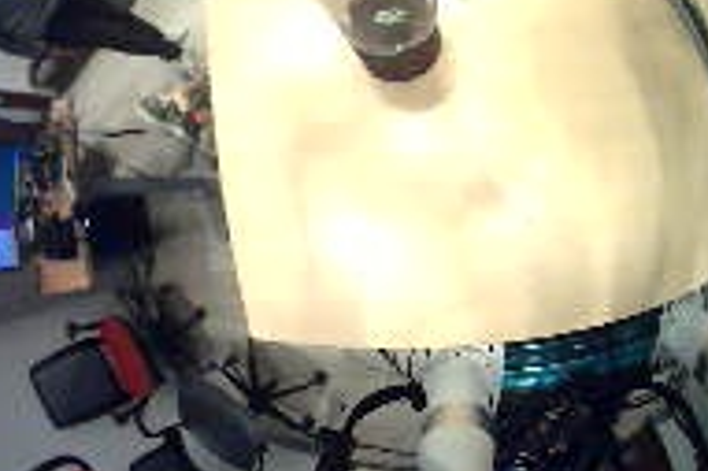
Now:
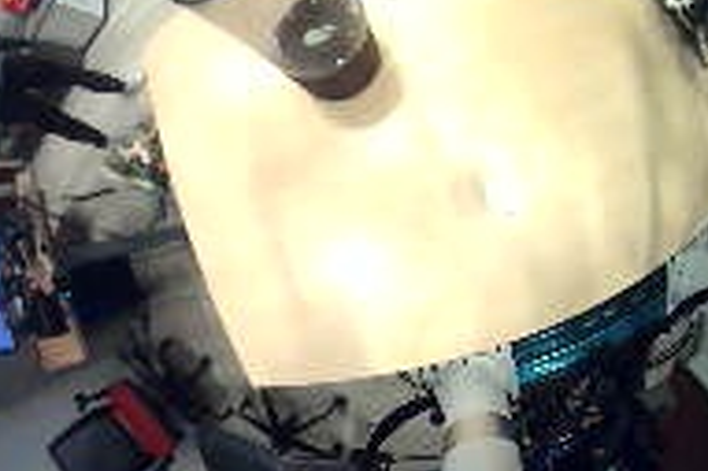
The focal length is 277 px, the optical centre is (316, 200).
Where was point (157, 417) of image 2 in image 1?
[143, 357]
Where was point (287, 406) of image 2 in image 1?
[269, 371]
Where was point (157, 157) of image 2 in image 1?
[197, 106]
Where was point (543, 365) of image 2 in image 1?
[526, 377]
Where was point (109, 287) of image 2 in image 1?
[122, 224]
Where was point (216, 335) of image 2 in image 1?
[217, 289]
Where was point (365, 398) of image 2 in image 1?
[343, 380]
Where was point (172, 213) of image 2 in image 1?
[198, 163]
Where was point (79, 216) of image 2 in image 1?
[107, 151]
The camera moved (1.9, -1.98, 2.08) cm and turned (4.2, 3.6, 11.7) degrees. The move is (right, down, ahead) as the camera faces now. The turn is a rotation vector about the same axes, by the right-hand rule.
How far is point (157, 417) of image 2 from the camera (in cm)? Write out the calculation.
In image 1: (143, 357)
Lens distortion: too large to triangulate
Depth: about 111.5 cm
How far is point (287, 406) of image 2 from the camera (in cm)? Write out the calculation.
In image 1: (269, 371)
Lens distortion: too large to triangulate
Depth: about 135.6 cm
